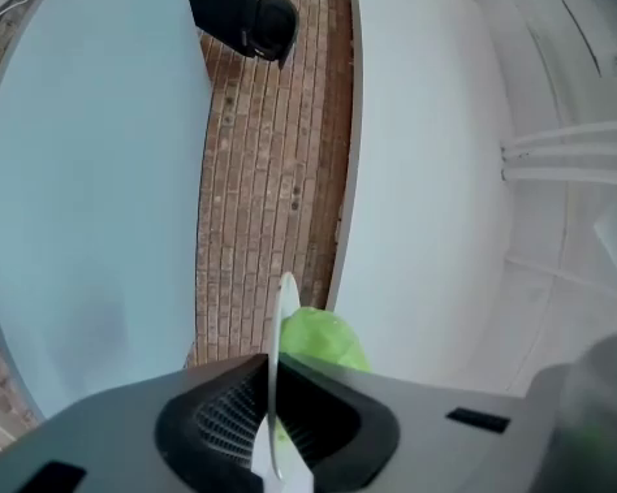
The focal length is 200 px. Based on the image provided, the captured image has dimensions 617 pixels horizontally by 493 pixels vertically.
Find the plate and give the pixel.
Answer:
(287, 306)

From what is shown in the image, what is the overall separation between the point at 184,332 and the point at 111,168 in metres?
0.668

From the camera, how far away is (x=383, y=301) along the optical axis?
985 millimetres

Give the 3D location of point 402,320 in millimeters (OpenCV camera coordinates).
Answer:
(554, 414, 1062)

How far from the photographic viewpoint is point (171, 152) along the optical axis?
418mm

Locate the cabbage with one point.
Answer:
(326, 337)

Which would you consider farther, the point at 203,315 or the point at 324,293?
the point at 324,293

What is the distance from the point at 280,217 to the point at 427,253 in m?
0.804

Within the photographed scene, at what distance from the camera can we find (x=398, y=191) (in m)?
0.902

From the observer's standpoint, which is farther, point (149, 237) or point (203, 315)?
point (203, 315)

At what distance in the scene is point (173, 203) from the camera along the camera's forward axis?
0.481 metres

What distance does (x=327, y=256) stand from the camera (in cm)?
99.0

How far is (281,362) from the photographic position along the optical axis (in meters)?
0.091

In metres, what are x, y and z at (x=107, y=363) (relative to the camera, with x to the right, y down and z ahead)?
(-0.297, 0.178, 0.170)

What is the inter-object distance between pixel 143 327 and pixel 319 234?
2.618 feet

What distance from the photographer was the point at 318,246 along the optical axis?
966mm

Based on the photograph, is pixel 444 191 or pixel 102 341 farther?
pixel 444 191

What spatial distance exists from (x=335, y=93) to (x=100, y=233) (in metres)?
1.110

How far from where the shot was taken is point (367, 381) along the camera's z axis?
0.072 meters
